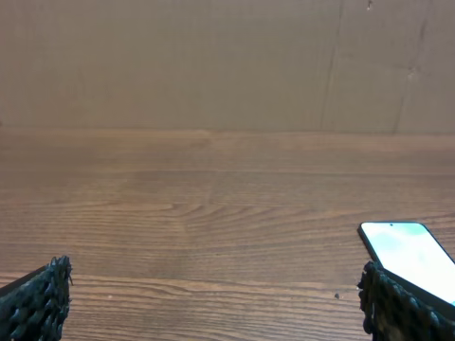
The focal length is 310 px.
Laterally, the phone at (404, 247) lies away from the gripper tips by 195 millimeters right.
